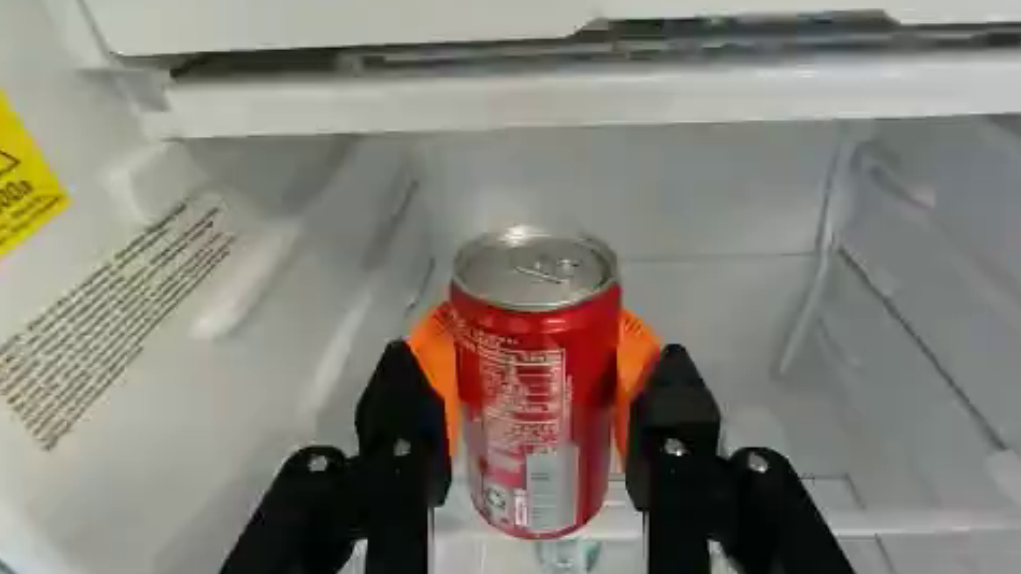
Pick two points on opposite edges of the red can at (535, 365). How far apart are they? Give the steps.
Physical size ≈ 11.4 cm
Edges: (535, 228), (535, 538)
Size in pixels = 538 - 228 = 310 px
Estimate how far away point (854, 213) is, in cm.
45.2
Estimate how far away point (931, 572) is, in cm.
36.7
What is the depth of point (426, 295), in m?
0.46
